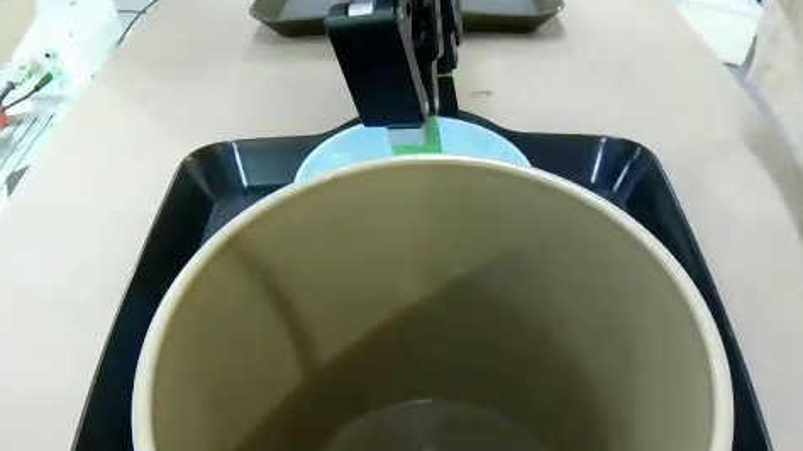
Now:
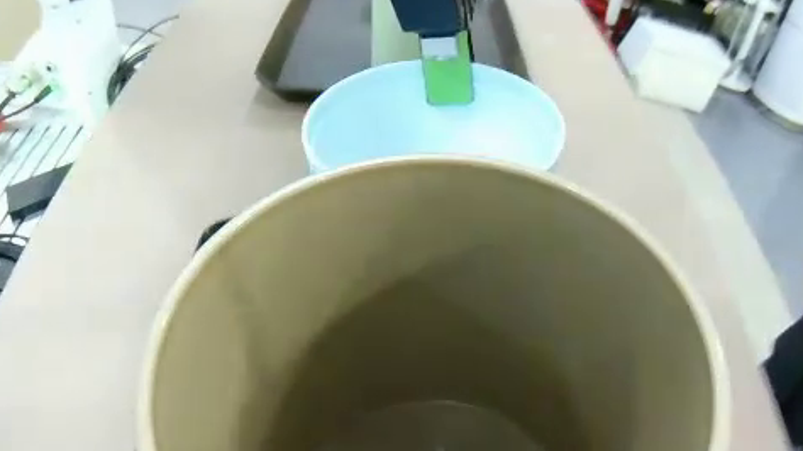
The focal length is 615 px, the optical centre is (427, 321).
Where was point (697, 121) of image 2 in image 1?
[738, 73]
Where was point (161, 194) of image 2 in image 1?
[147, 140]
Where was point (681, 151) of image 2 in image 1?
[726, 105]
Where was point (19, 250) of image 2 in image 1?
hidden
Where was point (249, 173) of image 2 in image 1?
[245, 109]
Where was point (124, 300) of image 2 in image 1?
[99, 252]
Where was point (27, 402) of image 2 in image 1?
out of view
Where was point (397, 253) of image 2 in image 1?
moved
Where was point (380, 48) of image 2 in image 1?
out of view
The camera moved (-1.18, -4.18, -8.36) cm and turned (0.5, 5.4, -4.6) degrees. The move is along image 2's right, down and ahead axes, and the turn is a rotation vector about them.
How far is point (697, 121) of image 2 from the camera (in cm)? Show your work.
Same point in image 1: (738, 73)
Lens distortion: too large to triangulate
Depth by eye ≈ 248.5 cm
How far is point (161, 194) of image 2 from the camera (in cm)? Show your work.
Same point in image 1: (147, 140)
Lens distortion: too large to triangulate
Depth by eye ≈ 47.9 cm
